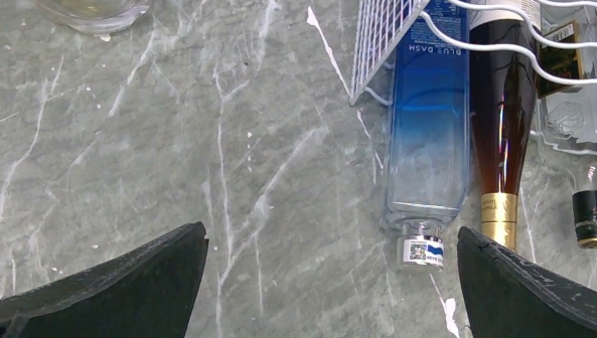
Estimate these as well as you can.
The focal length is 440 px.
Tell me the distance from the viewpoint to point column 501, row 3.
38.1cm

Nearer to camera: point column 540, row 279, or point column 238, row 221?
point column 540, row 279

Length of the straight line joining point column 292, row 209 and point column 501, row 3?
26.6cm

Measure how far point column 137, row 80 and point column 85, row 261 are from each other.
14.1cm

